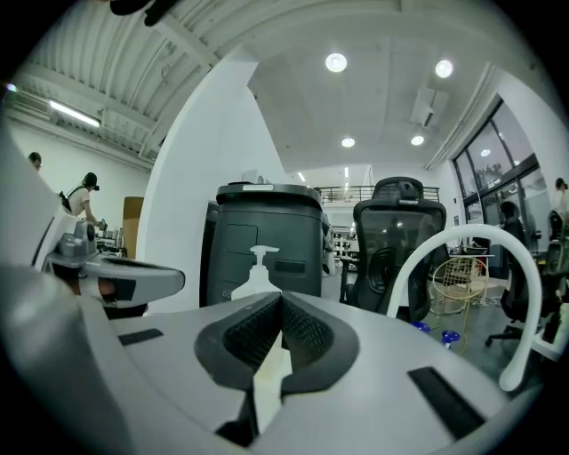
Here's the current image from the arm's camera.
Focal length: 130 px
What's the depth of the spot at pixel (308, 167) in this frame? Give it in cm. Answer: Roughly 597.9 cm.
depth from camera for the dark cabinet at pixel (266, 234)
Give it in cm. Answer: Roughly 54.2 cm.
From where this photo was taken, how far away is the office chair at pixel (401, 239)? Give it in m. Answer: Roughly 0.566 m.
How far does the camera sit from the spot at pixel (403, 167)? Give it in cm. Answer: Roughly 452.6 cm.
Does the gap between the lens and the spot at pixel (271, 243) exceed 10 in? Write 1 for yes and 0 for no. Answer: 1
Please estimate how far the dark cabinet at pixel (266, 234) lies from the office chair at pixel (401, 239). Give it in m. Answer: Roughly 0.681 m.
